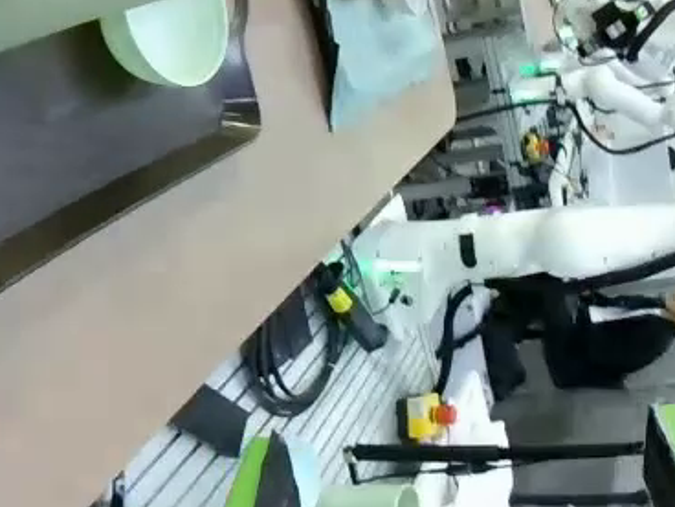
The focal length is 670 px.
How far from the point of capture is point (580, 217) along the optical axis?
1.004 meters

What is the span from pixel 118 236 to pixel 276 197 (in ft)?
0.699

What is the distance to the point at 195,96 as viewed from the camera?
1.765 ft

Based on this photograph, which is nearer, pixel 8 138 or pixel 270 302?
pixel 8 138

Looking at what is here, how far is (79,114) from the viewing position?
16.72 inches

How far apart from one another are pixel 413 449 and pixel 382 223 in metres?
0.451

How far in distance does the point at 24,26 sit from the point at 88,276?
184mm

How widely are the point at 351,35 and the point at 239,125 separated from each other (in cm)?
29.1

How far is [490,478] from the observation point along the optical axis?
4.214 ft

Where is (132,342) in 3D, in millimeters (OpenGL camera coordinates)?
(-148, -65, -465)

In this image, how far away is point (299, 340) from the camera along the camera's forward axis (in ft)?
2.955

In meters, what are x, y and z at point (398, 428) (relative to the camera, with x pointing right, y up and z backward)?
(0.107, -0.324, -1.200)

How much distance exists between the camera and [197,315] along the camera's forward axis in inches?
20.88

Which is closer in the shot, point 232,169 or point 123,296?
point 123,296

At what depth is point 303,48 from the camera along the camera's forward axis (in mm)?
713

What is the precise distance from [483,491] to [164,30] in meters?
1.066

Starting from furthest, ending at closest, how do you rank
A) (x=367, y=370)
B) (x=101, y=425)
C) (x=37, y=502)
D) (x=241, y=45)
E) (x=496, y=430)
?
(x=496, y=430) > (x=367, y=370) > (x=241, y=45) > (x=101, y=425) > (x=37, y=502)

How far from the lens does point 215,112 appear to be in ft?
1.843

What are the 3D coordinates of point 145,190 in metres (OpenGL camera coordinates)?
(-0.134, 0.042, -0.451)

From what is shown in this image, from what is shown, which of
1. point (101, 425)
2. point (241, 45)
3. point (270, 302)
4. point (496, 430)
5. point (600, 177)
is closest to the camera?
point (101, 425)

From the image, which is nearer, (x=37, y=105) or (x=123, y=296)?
(x=37, y=105)

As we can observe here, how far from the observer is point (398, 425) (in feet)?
3.946

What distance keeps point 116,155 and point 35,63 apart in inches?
3.58
